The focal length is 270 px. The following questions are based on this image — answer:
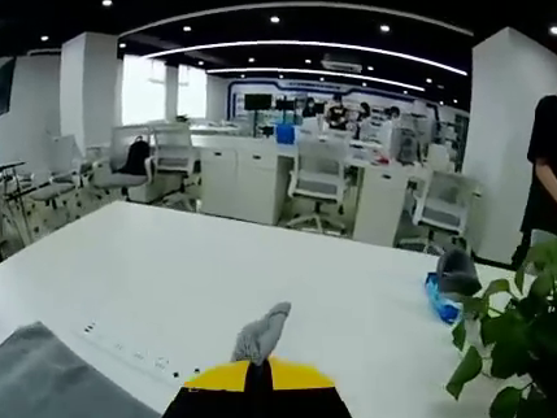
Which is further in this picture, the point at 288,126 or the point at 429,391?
the point at 288,126

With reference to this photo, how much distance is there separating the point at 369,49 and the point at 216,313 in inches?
207.44

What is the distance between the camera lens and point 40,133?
325.6 cm

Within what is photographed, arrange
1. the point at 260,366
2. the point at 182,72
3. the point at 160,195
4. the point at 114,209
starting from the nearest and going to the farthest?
the point at 260,366, the point at 114,209, the point at 160,195, the point at 182,72

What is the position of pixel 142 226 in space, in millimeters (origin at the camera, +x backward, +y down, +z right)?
(-801, 49, -433)

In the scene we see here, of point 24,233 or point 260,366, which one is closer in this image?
point 260,366

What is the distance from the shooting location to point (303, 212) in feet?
10.15

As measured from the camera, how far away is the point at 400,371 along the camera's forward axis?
37.0 centimetres

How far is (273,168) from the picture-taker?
8.278 ft

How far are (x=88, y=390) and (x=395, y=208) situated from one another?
2.50 meters

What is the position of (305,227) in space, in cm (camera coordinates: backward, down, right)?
(-273.6, 18.4, 27.3)

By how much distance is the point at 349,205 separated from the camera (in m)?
2.84

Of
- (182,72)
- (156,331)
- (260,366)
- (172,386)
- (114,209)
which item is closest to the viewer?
(260,366)

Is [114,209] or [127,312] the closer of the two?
[127,312]

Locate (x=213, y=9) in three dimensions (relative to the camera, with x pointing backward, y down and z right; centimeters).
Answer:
(-320.2, -298.9, -84.5)

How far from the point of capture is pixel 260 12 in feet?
11.70

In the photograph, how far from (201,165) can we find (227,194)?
1.312 feet

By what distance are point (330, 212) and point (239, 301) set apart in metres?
2.48

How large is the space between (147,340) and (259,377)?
1.274 feet

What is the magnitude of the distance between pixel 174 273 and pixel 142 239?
21.7cm

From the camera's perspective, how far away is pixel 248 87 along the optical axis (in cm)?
606.1

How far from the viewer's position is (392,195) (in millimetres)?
2321

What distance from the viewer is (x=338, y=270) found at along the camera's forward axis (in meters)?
0.67
